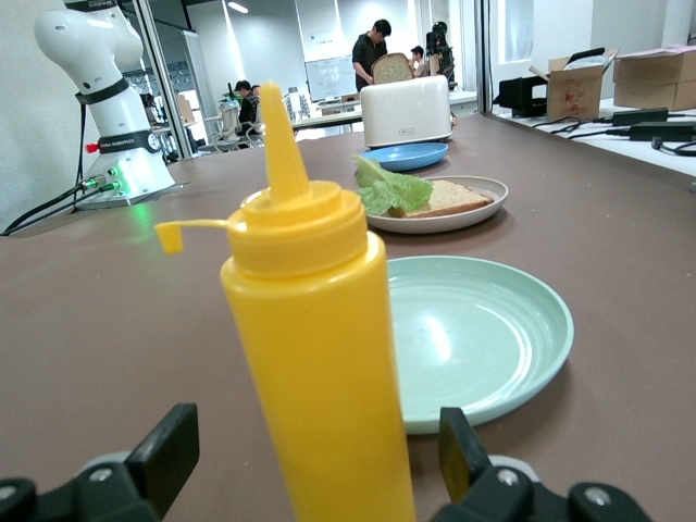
Along the horizontal axis of the image, is the yellow squeeze bottle left or right of the mint-green plate at (484, 331)? Answer in JSON.

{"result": "left"}

From where the camera sits, is the yellow squeeze bottle closer or farther than the mint-green plate at (484, 331)? Answer in JSON.

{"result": "closer"}

